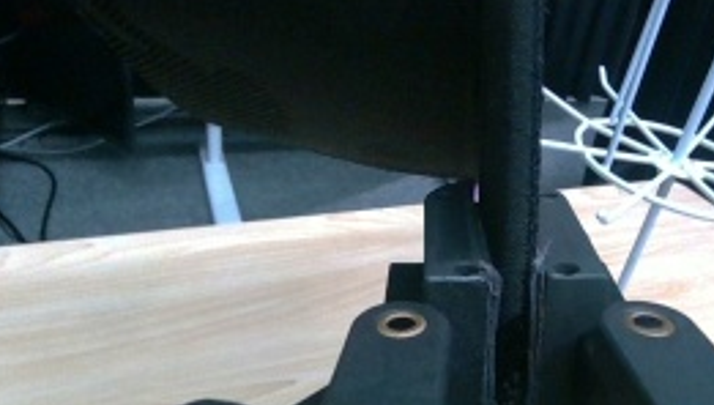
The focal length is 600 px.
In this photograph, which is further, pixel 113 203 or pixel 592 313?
pixel 113 203

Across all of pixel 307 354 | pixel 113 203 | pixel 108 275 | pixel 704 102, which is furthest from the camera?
pixel 113 203

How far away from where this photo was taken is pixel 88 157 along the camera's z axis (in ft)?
6.127

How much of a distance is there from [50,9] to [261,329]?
1.604 m

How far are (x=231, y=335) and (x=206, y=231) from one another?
0.133 m

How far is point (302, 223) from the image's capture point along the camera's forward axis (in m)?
0.567

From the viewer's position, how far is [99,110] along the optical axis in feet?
5.743

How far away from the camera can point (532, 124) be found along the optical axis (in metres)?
0.074

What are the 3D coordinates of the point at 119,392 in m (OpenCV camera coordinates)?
(-0.144, 0.117, 0.384)

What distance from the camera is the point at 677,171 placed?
0.268 m

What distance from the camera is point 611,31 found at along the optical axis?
2.318 metres

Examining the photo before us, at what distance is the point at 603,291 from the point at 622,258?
0.545m

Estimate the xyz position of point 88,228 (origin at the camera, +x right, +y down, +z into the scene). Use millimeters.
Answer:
(-653, 65, 1558)

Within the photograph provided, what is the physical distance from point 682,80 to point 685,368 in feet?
5.400

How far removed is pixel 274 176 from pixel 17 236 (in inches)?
27.87

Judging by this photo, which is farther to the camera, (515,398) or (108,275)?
(108,275)

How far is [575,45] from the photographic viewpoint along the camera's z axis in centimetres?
238.8

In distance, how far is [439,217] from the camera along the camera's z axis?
0.094 meters

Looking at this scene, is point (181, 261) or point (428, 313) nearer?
point (428, 313)

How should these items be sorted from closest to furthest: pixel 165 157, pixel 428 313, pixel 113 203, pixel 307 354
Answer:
pixel 428 313, pixel 307 354, pixel 113 203, pixel 165 157

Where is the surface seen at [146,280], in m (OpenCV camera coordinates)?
(-0.158, 0.060, 0.476)

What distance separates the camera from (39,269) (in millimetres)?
476

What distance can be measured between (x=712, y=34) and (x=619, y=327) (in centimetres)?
162.4
